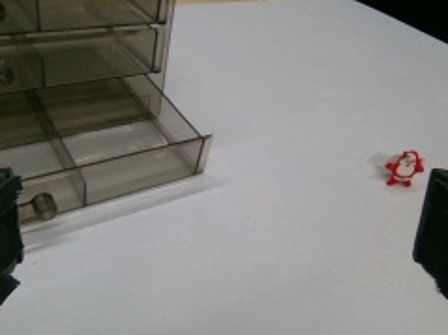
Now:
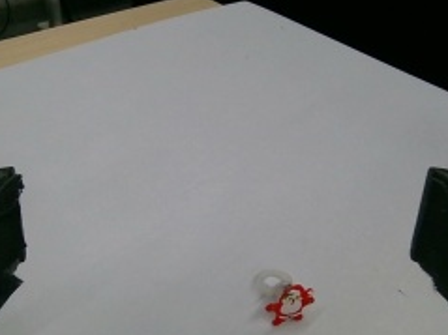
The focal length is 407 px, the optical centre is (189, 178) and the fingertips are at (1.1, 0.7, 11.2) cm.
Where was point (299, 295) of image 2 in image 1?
[414, 159]
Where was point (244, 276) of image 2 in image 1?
[362, 154]
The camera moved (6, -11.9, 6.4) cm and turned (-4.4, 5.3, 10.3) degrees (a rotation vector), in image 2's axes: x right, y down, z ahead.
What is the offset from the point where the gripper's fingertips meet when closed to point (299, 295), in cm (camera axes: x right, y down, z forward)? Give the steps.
Match in image 1: (414, 159)
Lens distortion: small
With the camera's turn undone = (414, 159) rotated by (4.4, -5.3, -10.3) degrees = (360, 94)
Parallax in y = 94 - 295 = -201 px
Pixels from centre = 94 - 178 = -84 px
Depth = (focal length × move down - pixels from centre × move ahead) / parallax = (407 × (-11.9) - (-84) × 6.4) / (-201) = (-4843.3 - (-537.6)) / (-201) = -4305.7 / (-201) = 21.4 cm
Right of the camera = (x - centre x) × depth / focal length = (299 - 189) × 21.4 / 407 = 5.8 cm
Down from the camera = (y - centre y) × depth / focal length = (295 - 178) × 21.4 / 407 = 6.2 cm
Offset = (right, down, depth) - fingertips = (5.8, 6.2, 21.4) - (1.1, 0.7, 11.2) = (4.7, 5.5, 10.2) cm
If I closed now, would that point be between the fingertips? no
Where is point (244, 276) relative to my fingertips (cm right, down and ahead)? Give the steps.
Match in image 1: (362, 154)
Lens distortion: small
With the camera's turn undone = (362, 154) rotated by (4.4, -5.3, -10.3) degrees = (311, 97)
Parallax in y = 97 - 276 = -179 px
Pixels from centre = 97 - 178 = -81 px
Depth = (focal length × move down - pixels from centre × move ahead) / parallax = (407 × (-11.9) - (-81) × 6.4) / (-179) = (-4843.3 - (-518.4)) / (-179) = -4324.9 / (-179) = 24.2 cm
Right of the camera = (x - centre x) × depth / focal length = (244 - 189) × 24.2 / 407 = 3.3 cm
Down from the camera = (y - centre y) × depth / focal length = (276 - 178) × 24.2 / 407 = 5.8 cm
Offset = (right, down, depth) - fingertips = (3.3, 5.8, 24.2) - (1.1, 0.7, 11.2) = (2.2, 5.1, 13.0) cm
If I closed now, would that point be between the fingertips? no
